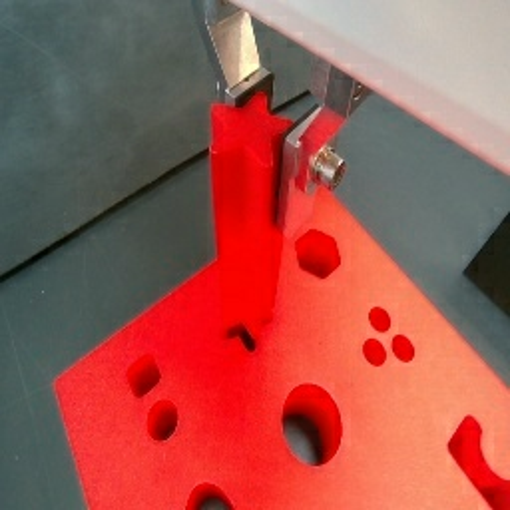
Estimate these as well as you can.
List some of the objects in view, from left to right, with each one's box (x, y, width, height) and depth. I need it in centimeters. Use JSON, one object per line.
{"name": "red board with holes", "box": [56, 191, 454, 319], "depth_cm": 19.2}
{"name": "black object", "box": [466, 213, 44, 102], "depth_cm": 27.6}

